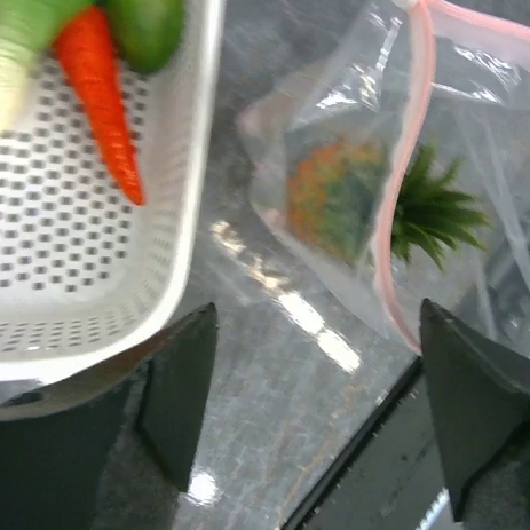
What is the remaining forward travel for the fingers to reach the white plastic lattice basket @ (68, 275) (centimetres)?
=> Approximately 12.4 centimetres
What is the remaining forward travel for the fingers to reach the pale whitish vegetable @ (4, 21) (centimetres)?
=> Approximately 18.6 centimetres
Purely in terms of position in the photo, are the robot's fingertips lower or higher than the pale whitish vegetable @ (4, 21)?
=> Lower
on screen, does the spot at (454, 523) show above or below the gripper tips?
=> Below
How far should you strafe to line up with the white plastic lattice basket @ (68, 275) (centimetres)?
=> Left by 19.1 centimetres
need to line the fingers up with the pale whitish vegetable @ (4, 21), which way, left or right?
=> Left
